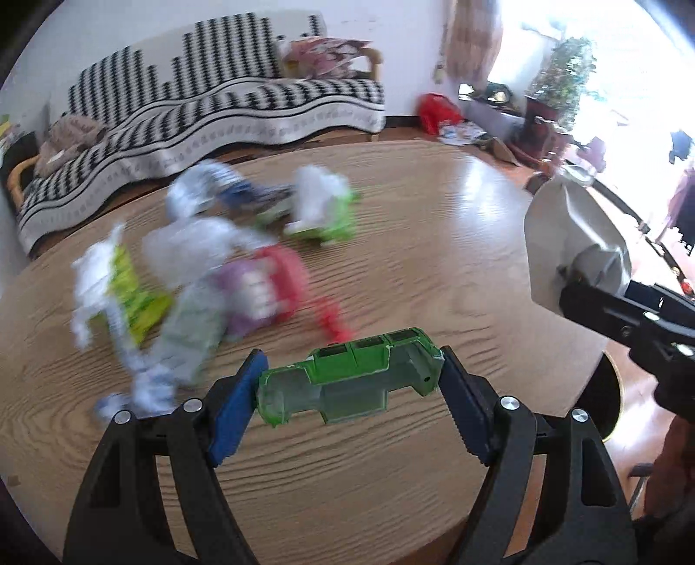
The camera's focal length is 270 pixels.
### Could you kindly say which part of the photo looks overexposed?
The upper right, where bright light is coming in, looks overexposed.

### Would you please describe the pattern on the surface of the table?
The tabletop has a light brown wood-grain pattern.

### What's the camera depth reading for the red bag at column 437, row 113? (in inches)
69.0

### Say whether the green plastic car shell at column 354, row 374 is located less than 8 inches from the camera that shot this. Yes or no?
yes

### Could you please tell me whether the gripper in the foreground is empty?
No, it's holding something.

